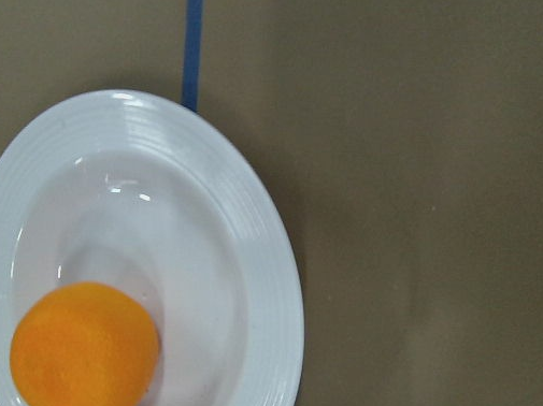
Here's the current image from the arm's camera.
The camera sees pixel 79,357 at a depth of 24 cm.
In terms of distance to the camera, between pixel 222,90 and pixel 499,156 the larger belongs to pixel 222,90.
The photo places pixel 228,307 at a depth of 25 cm.
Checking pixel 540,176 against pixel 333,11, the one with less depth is pixel 540,176.
